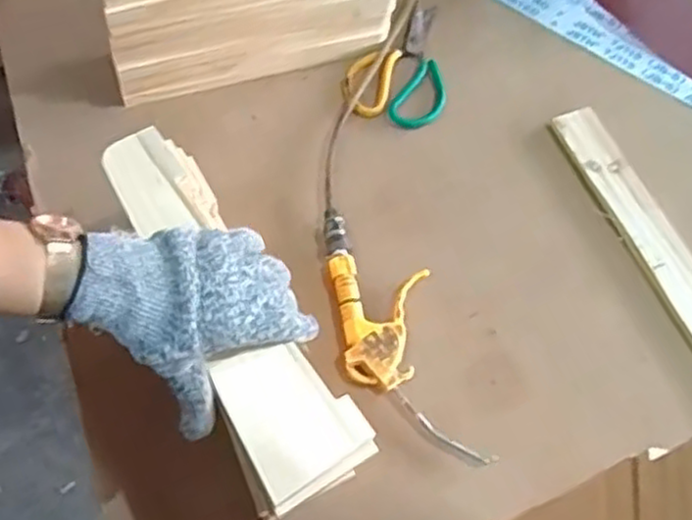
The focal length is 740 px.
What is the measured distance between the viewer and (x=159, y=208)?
56.6cm

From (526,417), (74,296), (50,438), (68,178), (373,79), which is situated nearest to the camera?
(74,296)

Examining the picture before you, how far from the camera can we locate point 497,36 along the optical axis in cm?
90.5

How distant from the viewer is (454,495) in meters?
0.632

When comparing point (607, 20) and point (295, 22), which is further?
point (607, 20)

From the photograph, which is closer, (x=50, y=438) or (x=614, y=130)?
(x=614, y=130)

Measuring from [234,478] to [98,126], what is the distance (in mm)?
397

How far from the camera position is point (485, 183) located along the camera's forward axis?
79.0 cm

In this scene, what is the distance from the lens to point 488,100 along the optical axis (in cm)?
85.0

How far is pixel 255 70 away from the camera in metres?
0.823

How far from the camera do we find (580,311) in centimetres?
70.3

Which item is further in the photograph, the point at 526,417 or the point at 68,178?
the point at 68,178

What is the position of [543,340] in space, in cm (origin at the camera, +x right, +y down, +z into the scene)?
(18.5, 7.6, 69.1)

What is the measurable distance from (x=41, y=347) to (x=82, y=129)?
741mm

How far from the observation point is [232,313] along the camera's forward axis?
0.482 meters

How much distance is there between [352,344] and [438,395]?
0.304ft

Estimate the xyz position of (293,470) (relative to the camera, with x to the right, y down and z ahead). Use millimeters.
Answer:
(-34, 138, 483)

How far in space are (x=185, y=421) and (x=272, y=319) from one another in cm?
8.9

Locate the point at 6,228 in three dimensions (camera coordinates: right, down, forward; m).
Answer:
(-0.193, -0.018, 0.417)

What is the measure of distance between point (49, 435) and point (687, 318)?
3.785 ft

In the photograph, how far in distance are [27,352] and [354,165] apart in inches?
35.25

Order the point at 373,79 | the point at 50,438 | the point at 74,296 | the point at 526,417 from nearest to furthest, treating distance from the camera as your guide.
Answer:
the point at 74,296
the point at 526,417
the point at 373,79
the point at 50,438

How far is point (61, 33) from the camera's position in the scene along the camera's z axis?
831 mm
